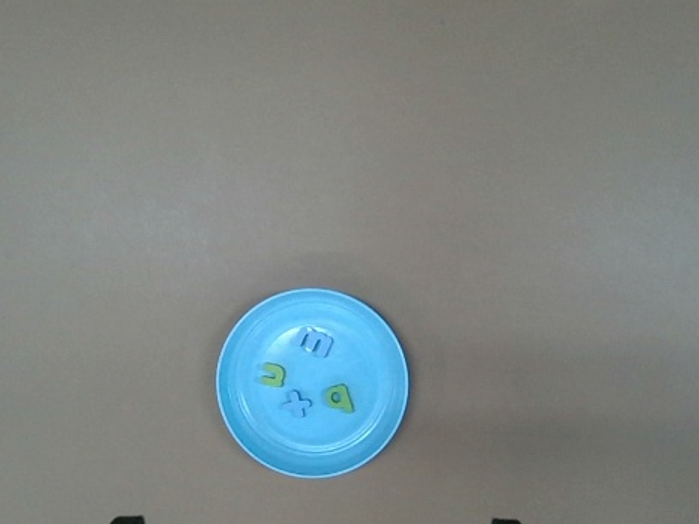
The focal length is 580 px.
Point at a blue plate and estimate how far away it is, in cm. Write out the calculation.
Pixel: (311, 371)
Edges: (216, 382), (407, 382)
Size in pixels = 407 - 216 = 191 px
Actual size ≈ 19.9 cm
Depth = focal length * actual size / size in pixels = 580 * 19.9 / 191 = 60.4 cm
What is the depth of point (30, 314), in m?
0.63
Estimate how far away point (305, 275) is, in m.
0.62
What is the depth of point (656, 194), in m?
0.61
